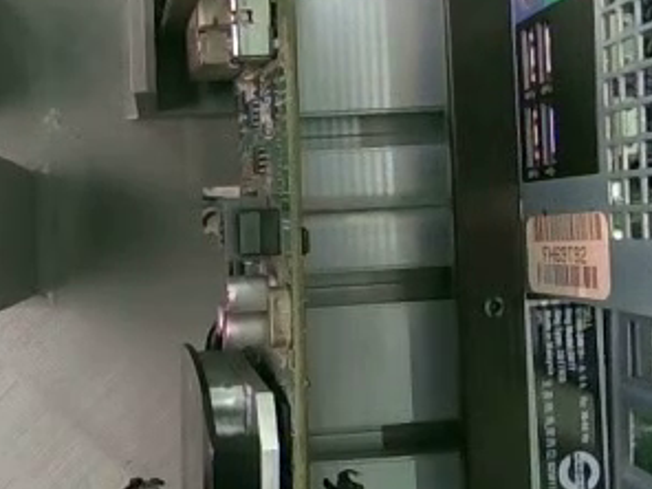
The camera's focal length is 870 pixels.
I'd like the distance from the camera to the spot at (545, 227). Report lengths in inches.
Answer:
7.8
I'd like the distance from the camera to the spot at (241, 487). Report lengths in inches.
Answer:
5.3
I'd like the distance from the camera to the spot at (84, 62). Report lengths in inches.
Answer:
8.1
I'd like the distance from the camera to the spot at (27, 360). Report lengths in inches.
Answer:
8.1
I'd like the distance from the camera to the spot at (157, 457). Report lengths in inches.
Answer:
8.3
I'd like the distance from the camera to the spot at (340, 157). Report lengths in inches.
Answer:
8.7
